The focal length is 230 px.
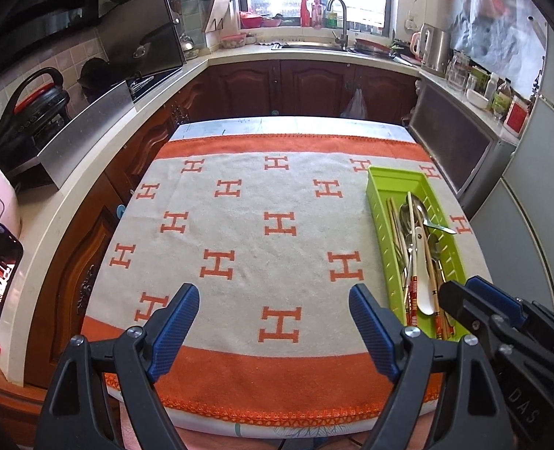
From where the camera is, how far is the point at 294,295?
0.891ft

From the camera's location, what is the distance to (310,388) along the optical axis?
0.199 metres

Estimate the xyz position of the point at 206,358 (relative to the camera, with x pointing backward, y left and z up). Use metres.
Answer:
(-0.222, 0.083, -0.157)

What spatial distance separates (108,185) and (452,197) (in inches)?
29.83

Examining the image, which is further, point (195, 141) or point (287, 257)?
point (195, 141)

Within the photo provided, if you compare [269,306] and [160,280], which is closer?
[269,306]

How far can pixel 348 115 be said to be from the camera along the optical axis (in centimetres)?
103.2

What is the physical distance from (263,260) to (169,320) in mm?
224

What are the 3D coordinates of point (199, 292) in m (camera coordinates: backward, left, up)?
(-0.275, 0.101, -0.089)

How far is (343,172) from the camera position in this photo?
1.347 feet

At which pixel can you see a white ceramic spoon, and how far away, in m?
(424, 281), 0.256 m

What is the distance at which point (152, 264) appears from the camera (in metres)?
0.299

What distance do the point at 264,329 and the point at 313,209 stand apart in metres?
0.198

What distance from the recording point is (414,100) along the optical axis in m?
0.926

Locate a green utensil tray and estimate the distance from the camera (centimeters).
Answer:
[381, 215], 29.7 centimeters

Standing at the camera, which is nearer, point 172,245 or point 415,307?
point 415,307

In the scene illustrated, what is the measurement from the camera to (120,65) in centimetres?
48.7

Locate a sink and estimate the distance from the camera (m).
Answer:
[317,44], 1.083 m

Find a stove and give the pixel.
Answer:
(149, 83)

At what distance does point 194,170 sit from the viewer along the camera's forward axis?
0.429 metres

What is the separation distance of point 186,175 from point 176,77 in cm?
53.2
